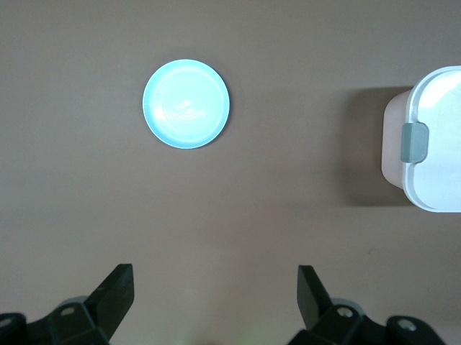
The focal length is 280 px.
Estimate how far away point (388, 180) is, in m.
0.587
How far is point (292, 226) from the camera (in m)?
0.634
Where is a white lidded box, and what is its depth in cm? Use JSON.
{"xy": [432, 137], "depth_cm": 44.2}
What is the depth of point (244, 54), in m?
0.584
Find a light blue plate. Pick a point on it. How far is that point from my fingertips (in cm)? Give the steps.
Where the fingertips would meet: at (215, 280), depth ≈ 16.4 cm
Light blue plate: at (186, 104), depth ≈ 59.8 cm
Forward = object depth − fingertip depth = 59.8 − 16.4 = 43.4 cm
Right of the fingertips ≈ -9.0 cm
Down from the fingertips ≈ -21.5 cm
Straight-line distance = √(forward² + right² + down²) = √(43.4² + (-9.0)² + (-21.5)²) = 49.3 cm
